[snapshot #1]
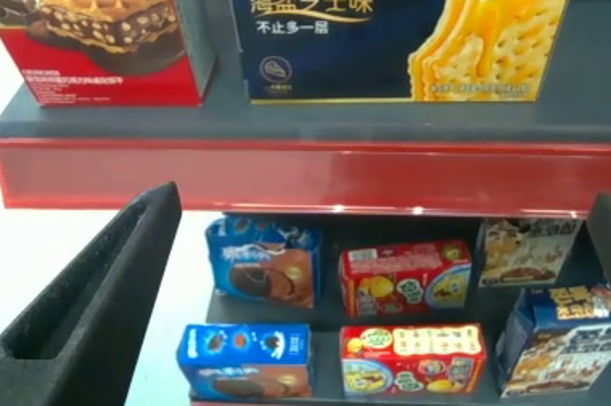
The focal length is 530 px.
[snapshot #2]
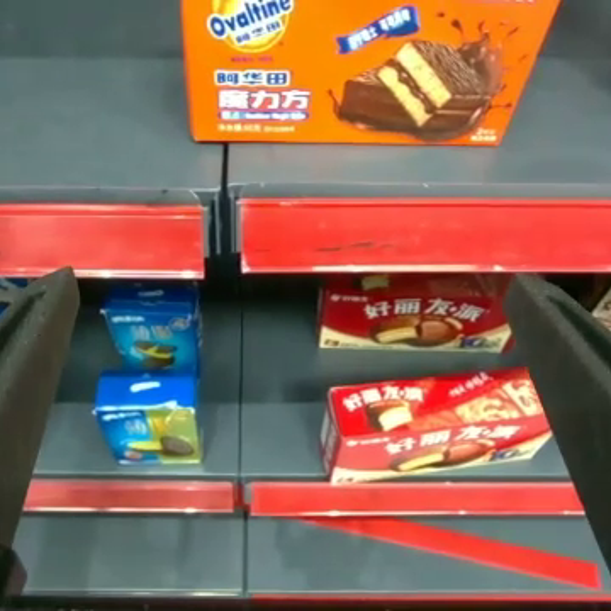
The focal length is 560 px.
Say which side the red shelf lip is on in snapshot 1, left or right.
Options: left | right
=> right
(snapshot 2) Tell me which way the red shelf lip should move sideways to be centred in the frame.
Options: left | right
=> right
